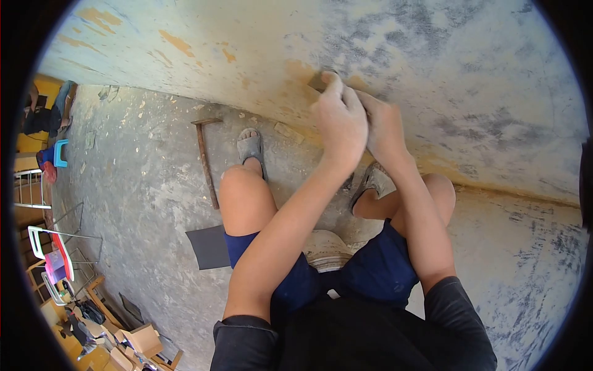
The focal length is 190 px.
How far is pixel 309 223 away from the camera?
0.260 metres

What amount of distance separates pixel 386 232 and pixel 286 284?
256mm

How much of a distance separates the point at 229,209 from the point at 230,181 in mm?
47

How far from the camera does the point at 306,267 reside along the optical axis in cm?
39.9

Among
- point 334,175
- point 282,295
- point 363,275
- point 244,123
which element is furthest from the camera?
point 244,123

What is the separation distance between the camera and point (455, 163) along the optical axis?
40.4 cm

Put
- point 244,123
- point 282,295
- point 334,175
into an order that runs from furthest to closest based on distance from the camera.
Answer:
1. point 244,123
2. point 282,295
3. point 334,175

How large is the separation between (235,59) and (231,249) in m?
0.373

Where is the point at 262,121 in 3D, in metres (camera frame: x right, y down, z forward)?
(-0.182, -0.281, 0.790)

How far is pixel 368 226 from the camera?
0.864 m

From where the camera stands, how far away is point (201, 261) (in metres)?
0.831

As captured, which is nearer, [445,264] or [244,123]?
[445,264]

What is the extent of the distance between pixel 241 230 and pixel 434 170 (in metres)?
0.625

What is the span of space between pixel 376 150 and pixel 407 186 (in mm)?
76

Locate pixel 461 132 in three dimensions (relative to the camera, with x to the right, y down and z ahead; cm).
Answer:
(28.8, -9.9, 25.0)

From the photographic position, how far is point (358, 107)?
246 mm

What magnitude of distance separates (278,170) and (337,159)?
59.0 cm

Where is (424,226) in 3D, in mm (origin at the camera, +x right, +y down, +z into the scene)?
(205, 69, 272)

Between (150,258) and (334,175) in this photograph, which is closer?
(334,175)

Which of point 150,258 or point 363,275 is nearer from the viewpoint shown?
point 363,275

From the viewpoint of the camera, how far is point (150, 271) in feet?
2.806

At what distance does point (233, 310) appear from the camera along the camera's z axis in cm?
21.2

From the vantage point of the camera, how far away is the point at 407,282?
33.7 centimetres
